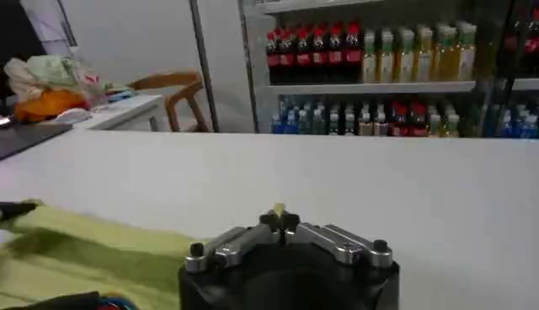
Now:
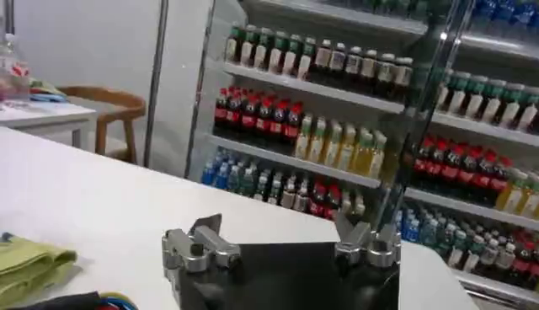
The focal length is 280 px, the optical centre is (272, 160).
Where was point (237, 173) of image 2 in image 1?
[305, 118]
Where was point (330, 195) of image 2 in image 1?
[413, 114]
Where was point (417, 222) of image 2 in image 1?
[534, 118]
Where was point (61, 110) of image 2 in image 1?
[133, 104]
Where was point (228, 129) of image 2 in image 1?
[285, 74]
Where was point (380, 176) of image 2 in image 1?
[474, 75]
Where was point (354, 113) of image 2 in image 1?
[424, 9]
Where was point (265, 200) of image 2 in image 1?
[341, 135]
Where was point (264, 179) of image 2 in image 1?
[335, 115]
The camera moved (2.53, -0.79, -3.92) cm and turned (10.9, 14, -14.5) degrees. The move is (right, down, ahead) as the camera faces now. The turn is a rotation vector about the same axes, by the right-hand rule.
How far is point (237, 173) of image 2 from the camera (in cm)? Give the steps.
In image 1: (305, 118)
Lens distortion: small
With the camera's turn undone = (305, 118) rotated by (-10.9, -14, 14.5) degrees = (239, 172)
Shift in x = 239 - 237 = 2 px, too small to triangulate
Depth by eye ≈ 142.6 cm
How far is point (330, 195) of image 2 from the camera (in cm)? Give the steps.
In image 1: (413, 114)
Lens distortion: small
With the camera's turn undone = (413, 114) rotated by (-10.9, -14, 14.5) degrees = (335, 194)
Shift in x = 335 - 330 = 5 px, too small to triangulate
Depth by eye ≈ 138.3 cm
